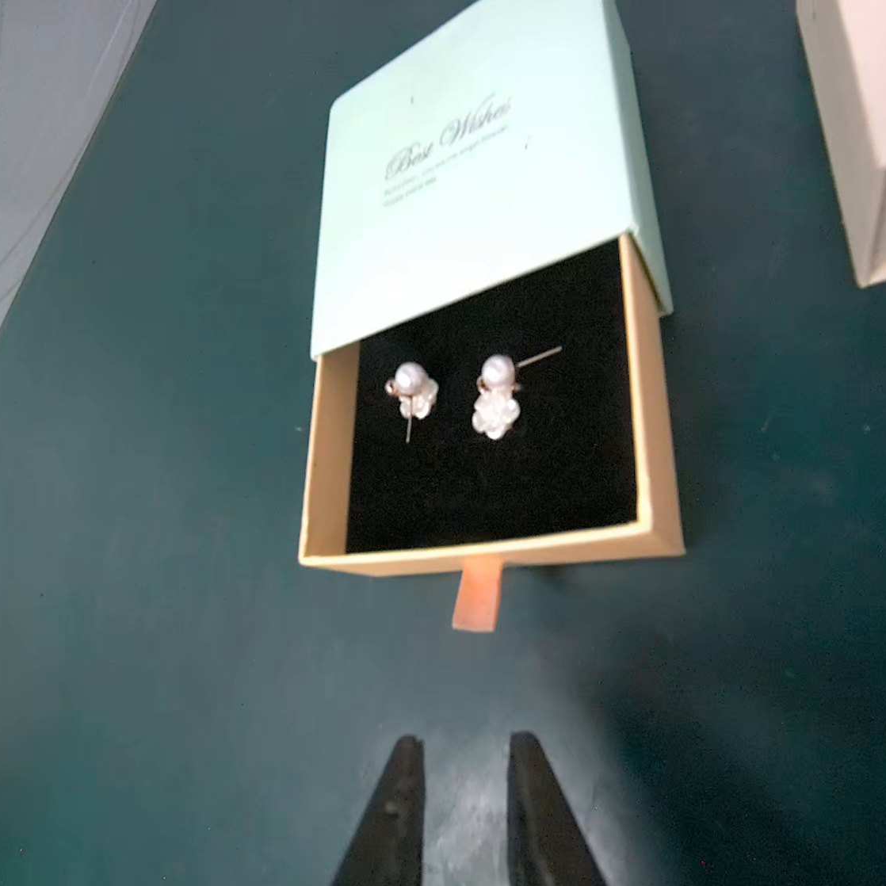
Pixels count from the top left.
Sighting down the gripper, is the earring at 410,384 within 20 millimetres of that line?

nope

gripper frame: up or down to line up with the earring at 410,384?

up

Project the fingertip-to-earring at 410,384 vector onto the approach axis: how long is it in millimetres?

approx. 70 millimetres

